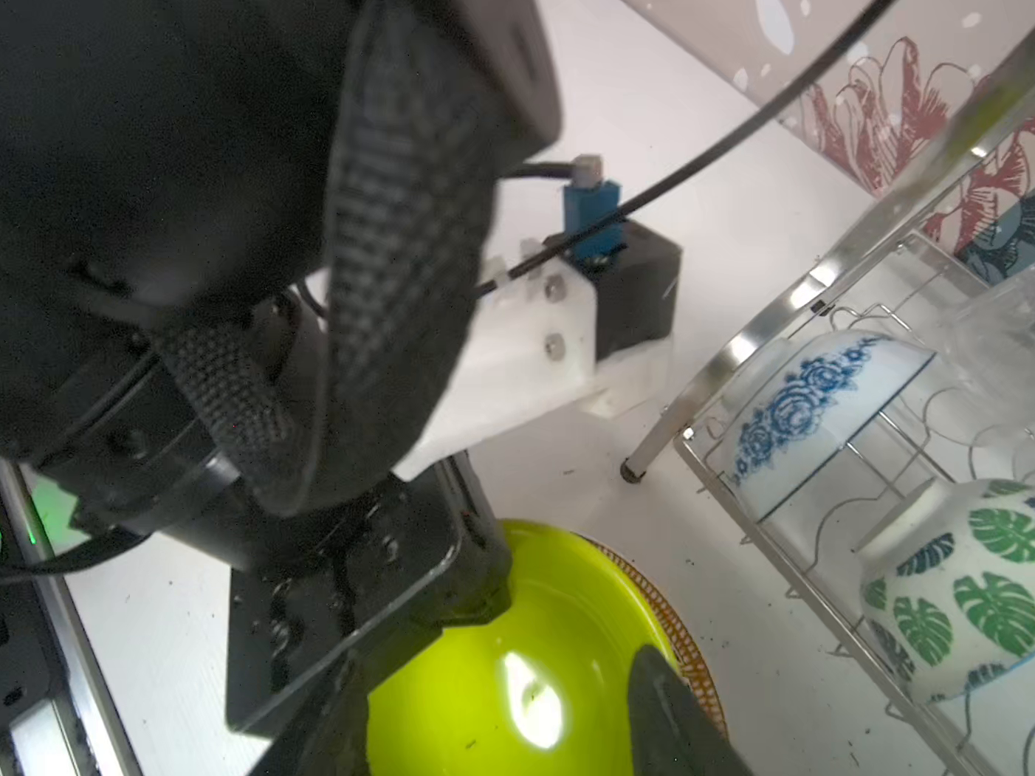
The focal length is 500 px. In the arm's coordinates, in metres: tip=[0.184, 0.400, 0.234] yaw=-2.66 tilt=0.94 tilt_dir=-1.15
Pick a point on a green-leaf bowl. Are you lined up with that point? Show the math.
Green-leaf bowl: pixel (1001, 579)
Where the gripper would land if it went straight down: (475, 663)
Offset right in the picture ≈ 0.210 m
Offset up in the picture ≈ 0.026 m
Picture right, in the arm's axes = (cos(yaw), sin(yaw)) = (cos(-2.66), sin(-2.66)) = (-0.886, -0.463)
Picture up, in the arm's axes = (-sin(yaw), cos(yaw)) = (0.463, -0.886)
Move = offset right × picture right + offset up × picture up = 0.210 × (-0.886, -0.463) + 0.026 × (0.463, -0.886) = (-0.174, -0.120) m
Goal = tip + move = (0.184, 0.400) + (-0.174, -0.120) = (0.010, 0.280) m
Length of the move = √((-0.174)² + (-0.120)²) = 0.211 m
Lined up (within 0.02 m)? 0.211 ≥ 0.02, so no
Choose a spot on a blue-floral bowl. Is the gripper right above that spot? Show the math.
Blue-floral bowl: pixel (808, 404)
Where the gripper would land if it went straight down: (475, 663)
Offset right in the picture ≈ 0.150 m
Offset up in the picture ≈ 0.097 m
Picture right, in the arm's axes = (cos(yaw), sin(yaw)) = (cos(-2.66), sin(-2.66)) = (-0.886, -0.463)
Picture up, in the arm's axes = (-sin(yaw), cos(yaw)) = (0.463, -0.886)
Move = offset right × picture right + offset up × picture up = 0.150 × (-0.886, -0.463) + 0.097 × (0.463, -0.886) = (-0.088, -0.155) m
Goal = tip + move = (0.184, 0.400) + (-0.088, -0.155) = (0.096, 0.245) m
Length of the move = √((-0.088)² + (-0.155)²) = 0.178 m
Lined up (within 0.02 m)? 0.178 ≥ 0.02, so no
